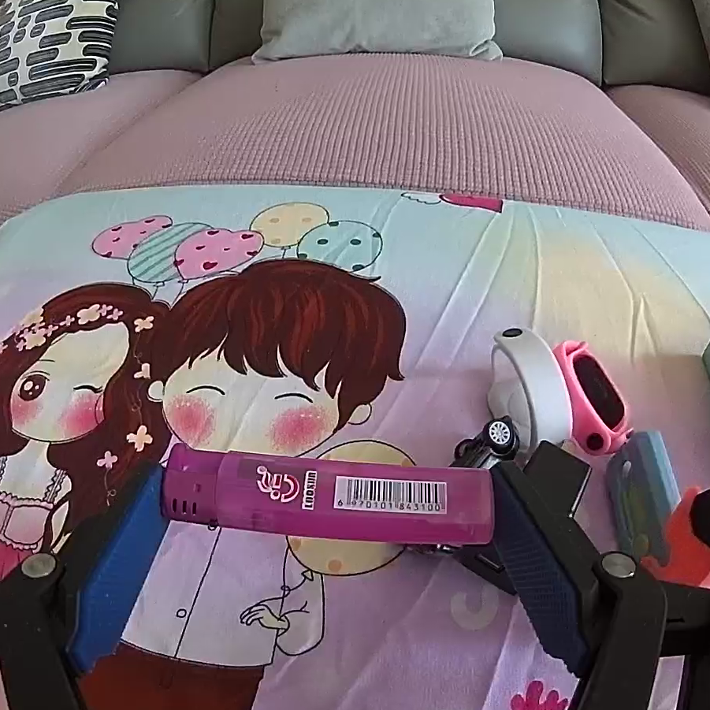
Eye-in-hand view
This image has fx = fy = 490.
How far should the jaws open to grab the purple lighter? (Unit: m) Tell me briefly.
Just about 0.018 meters.

i need the depth for the purple lighter
(Unit: m) Tell me briefly.
It's about 0.104 meters away.

